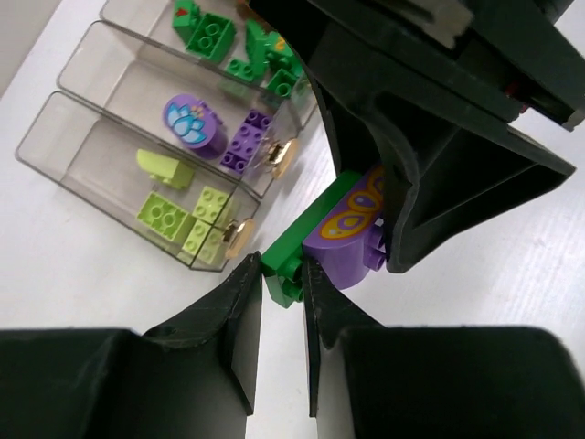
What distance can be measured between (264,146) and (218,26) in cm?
16.4

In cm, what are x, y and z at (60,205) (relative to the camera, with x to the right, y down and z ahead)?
(-26.1, -2.1, 39.4)

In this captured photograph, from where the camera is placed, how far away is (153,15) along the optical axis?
407 mm

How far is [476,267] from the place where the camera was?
11.91 inches

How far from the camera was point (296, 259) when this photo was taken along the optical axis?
0.140 m

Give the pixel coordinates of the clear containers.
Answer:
(87,179)

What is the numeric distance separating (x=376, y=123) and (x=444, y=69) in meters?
0.019

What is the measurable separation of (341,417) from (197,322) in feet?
0.193

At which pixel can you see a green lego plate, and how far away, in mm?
[298, 232], 146 mm

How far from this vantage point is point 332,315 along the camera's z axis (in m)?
0.084

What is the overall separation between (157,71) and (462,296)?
1.275 feet

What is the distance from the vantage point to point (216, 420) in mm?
63

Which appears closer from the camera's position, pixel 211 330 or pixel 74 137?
pixel 211 330

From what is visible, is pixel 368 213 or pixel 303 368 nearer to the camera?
pixel 303 368

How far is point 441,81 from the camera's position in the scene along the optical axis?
8.2 centimetres

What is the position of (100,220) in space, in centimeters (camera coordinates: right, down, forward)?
(-20.9, -0.4, 38.1)

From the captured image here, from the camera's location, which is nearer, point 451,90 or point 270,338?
point 451,90

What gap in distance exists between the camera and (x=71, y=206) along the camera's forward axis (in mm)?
391

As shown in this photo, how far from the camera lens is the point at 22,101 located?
43.0 centimetres
